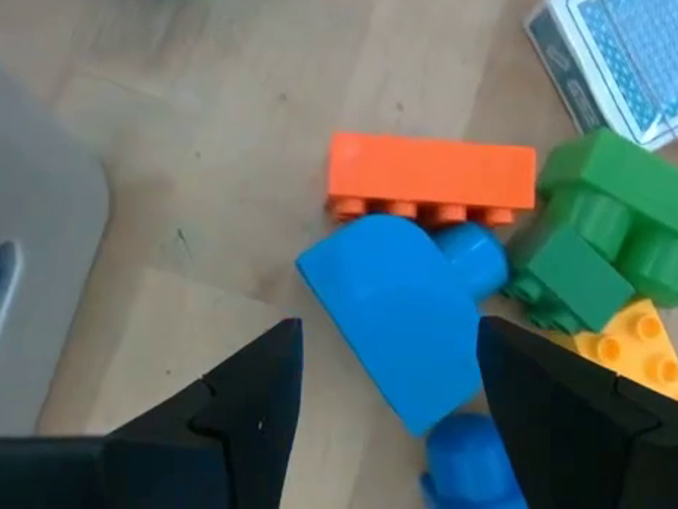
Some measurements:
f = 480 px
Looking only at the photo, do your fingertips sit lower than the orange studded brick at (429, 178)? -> yes
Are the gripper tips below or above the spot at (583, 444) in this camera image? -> above
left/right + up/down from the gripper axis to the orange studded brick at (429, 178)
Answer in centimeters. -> right 1.6 cm; up 2.7 cm
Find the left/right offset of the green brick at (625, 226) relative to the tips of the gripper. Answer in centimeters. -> right 8.2 cm
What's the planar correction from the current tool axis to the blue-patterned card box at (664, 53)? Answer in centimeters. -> right 10.4 cm; up 6.4 cm
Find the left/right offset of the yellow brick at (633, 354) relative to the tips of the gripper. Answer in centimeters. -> right 8.5 cm
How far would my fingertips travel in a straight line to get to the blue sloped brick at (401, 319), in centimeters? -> 2.9 cm
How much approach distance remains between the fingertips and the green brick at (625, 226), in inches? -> 2.0 in
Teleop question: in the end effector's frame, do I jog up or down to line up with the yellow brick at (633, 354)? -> down
